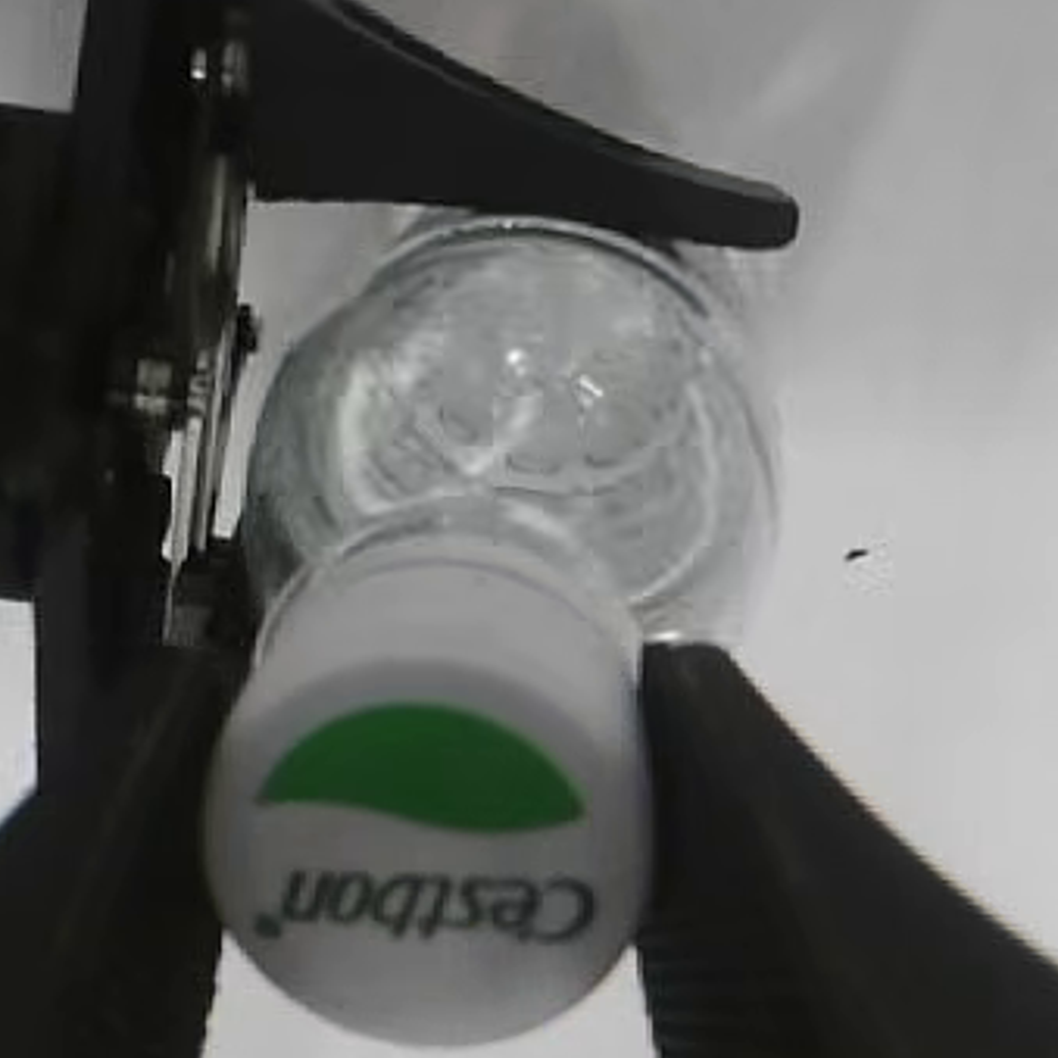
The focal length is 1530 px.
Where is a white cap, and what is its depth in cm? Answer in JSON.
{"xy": [429, 828], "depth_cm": 10.1}
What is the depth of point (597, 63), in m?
0.266
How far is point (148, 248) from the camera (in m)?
0.188
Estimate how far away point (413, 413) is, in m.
0.162
